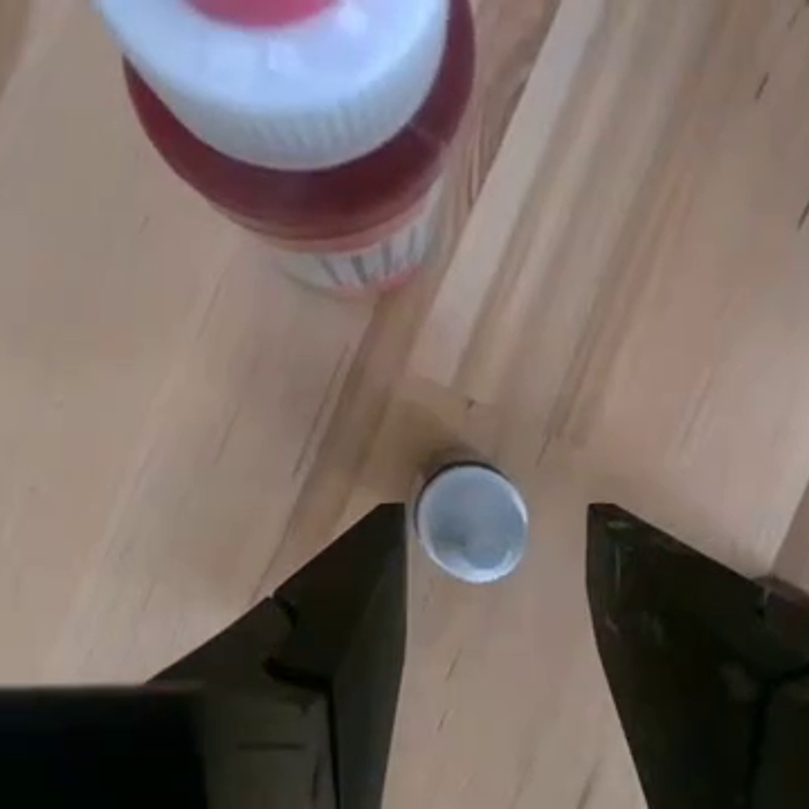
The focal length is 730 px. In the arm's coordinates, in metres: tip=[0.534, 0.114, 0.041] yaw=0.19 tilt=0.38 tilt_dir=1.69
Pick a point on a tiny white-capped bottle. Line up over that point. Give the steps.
Tiny white-capped bottle: pixel (470, 522)
Where the gripper would land: (501, 529)
Offset right in the image ≈ -0.005 m
Offset up in the image ≈ 0.001 m
Image right, in the arm's axes = (cos(yaw), sin(yaw)) = (cos(0.19), sin(0.19)) = (0.982, 0.189)
Image up, in the arm's axes = (-sin(yaw), cos(yaw)) = (-0.189, 0.982)
Move = offset right × image right + offset up × image up = -0.005 × (0.982, 0.189) + 0.001 × (-0.189, 0.982) = (-0.005, 0.000) m
New position = tip + move = (0.534, 0.114) + (-0.005, 0.000) = (0.529, 0.114) m
Length of the move = √((-0.005)² + 0.000²) = 0.005 m
Lined up already (within 0.02 m)? 0.005 < 0.02, so yes
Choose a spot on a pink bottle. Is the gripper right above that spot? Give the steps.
Pink bottle: pixel (302, 113)
Where the gripper would land: (501, 529)
Offset right in the image ≈ -0.022 m
Offset up in the image ≈ 0.042 m
Image right, in the arm's axes = (cos(yaw), sin(yaw)) = (cos(0.19), sin(0.19)) = (0.982, 0.189)
Image up, in the arm's axes = (-sin(yaw), cos(yaw)) = (-0.189, 0.982)
Move = offset right × image right + offset up × image up = -0.022 × (0.982, 0.189) + 0.042 × (-0.189, 0.982) = (-0.030, 0.037) m
New position = tip + move = (0.534, 0.114) + (-0.030, 0.037) = (0.504, 0.151) m
Length of the move = √((-0.030)² + 0.037²) = 0.048 m
Lined up (within 0.02 m)? 0.048 ≥ 0.02, so no
